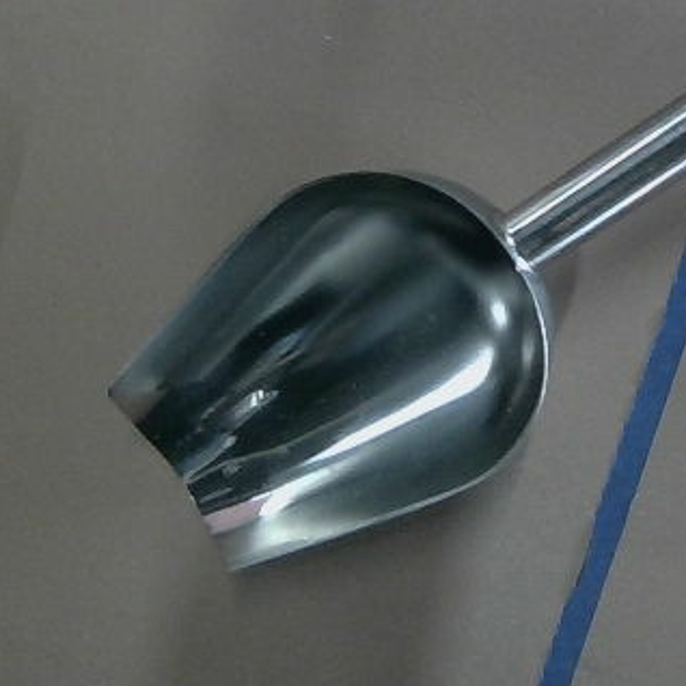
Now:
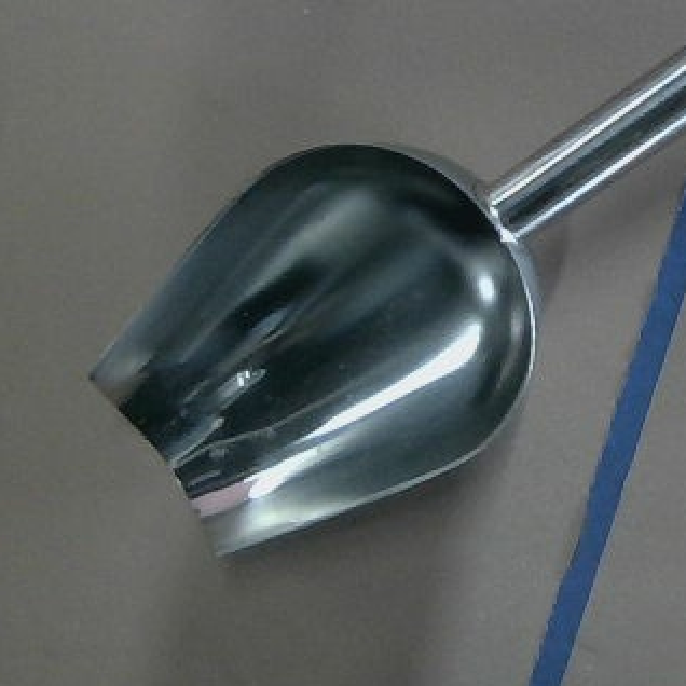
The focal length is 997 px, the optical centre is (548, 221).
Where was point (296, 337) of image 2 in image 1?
[312, 358]
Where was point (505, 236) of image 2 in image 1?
[520, 264]
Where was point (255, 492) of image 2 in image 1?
[267, 510]
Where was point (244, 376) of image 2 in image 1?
[258, 396]
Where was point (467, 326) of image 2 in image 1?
[479, 351]
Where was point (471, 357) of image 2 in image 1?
[483, 381]
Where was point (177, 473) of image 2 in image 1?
[191, 489]
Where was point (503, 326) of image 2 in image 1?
[515, 352]
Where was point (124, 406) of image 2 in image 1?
[140, 422]
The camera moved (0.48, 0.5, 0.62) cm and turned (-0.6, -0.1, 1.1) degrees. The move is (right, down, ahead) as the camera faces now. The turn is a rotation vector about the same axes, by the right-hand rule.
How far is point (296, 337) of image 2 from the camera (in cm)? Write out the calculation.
Same point in image 1: (312, 358)
Lens distortion: small
Corrected for the turn = (312, 358) rotated by (0.6, 0.1, -1.1) degrees = (317, 352)
Shift in x = 317 - 296 = 21 px
Pixels from centre = 317 - 548 = -231 px
Depth = (focal length × move right - pixels from centre × move ahead) / shift = (997 × 0.48 - (-231) × 0.62) / 21 = (478.56 - (-143.22)) / 21 = 621.78 / 21 = 29.6 cm
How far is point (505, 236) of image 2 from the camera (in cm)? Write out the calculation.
Same point in image 1: (520, 264)
Lens distortion: small
Corrected for the turn = (520, 264) rotated by (0.6, 0.1, -1.1) degrees = (522, 254)
Shift in y = 254 - 236 = 18 px
Pixels from centre = 254 - 221 = 33 px
Depth = (focal length × move down - pixels from centre × move ahead) / shift = (997 × 0.5 - 33 × 0.62) / 18 = (498.5 - 20.46) / 18 = 478.04 / 18 = 26.6 cm
